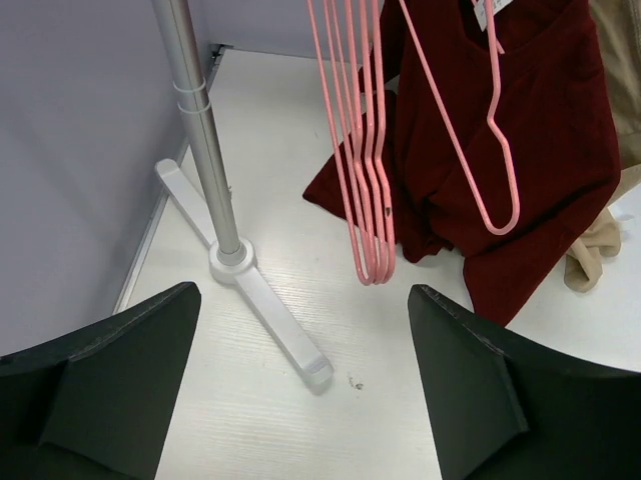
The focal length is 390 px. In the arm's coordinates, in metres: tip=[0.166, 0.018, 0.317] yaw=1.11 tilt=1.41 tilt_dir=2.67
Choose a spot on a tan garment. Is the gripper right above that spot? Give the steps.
Tan garment: pixel (617, 17)
Going straight down, the gripper lands at: (302, 406)
Gap right in the image: about 0.232 m
Gap up in the image: about 0.236 m
Image right, in the arm's axes = (cos(yaw), sin(yaw)) = (cos(1.11), sin(1.11)) = (0.445, 0.896)
Image up, in the arm's axes = (-sin(yaw), cos(yaw)) = (-0.896, 0.445)
Move = gap right * image right + gap up * image up = 0.232 * (0.445, 0.896) + 0.236 * (-0.896, 0.445) = (-0.108, 0.313) m
Goal = tip + move = (0.166, 0.018) + (-0.108, 0.313) = (0.058, 0.331) m
Length of the move = sqrt((-0.108)^2 + 0.313^2) = 0.331 m
Lined up (within 0.02 m)? 0.331 >= 0.02, so no
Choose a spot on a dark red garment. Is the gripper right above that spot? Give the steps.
Dark red garment: pixel (553, 115)
Going straight down, the gripper lands at: (302, 406)
Gap right in the image: about 0.174 m
Gap up in the image: about 0.156 m
Image right, in the arm's axes = (cos(yaw), sin(yaw)) = (cos(1.11), sin(1.11)) = (0.445, 0.896)
Image up, in the arm's axes = (-sin(yaw), cos(yaw)) = (-0.896, 0.445)
Move = gap right * image right + gap up * image up = 0.174 * (0.445, 0.896) + 0.156 * (-0.896, 0.445) = (-0.062, 0.225) m
Goal = tip + move = (0.166, 0.018) + (-0.062, 0.225) = (0.104, 0.243) m
Length of the move = sqrt((-0.062)^2 + 0.225^2) = 0.233 m
Lined up (within 0.02 m)? 0.233 >= 0.02, so no
